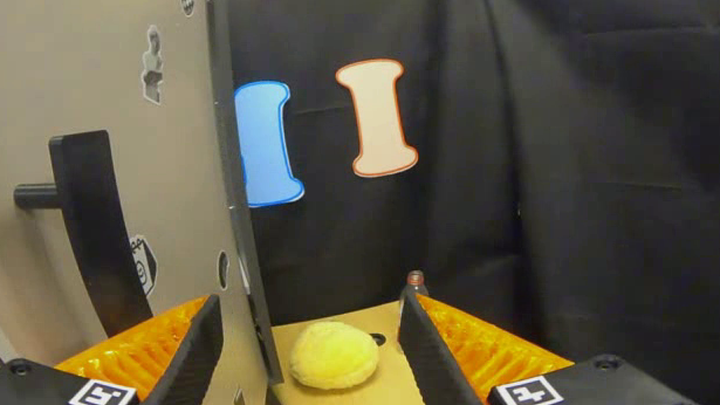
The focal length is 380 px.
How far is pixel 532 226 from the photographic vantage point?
92.7 centimetres

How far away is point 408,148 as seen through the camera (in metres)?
1.02

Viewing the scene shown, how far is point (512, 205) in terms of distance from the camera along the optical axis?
39.00 inches

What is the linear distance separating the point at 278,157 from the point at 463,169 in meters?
0.49

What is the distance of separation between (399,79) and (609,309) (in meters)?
0.88

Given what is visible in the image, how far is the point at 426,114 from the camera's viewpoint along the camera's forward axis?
3.339ft

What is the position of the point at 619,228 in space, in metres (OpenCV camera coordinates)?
(0.584, 0.091, 0.719)

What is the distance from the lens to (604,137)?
2.376ft

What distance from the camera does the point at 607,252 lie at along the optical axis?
2.458ft

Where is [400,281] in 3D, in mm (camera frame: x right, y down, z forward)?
(122, 267, 1101)

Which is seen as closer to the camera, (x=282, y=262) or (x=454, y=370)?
(x=454, y=370)

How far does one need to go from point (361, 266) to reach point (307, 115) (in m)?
0.49

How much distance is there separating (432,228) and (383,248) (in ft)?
0.51

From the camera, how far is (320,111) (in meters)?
0.95

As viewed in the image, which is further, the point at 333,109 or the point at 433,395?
the point at 333,109

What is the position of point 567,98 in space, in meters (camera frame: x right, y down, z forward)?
(0.499, -0.258, 0.785)

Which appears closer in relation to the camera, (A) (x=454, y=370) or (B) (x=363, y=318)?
(A) (x=454, y=370)

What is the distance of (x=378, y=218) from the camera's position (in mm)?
1044

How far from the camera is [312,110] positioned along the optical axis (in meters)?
0.94

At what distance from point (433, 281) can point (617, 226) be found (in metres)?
0.56

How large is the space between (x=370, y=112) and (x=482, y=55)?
367 millimetres
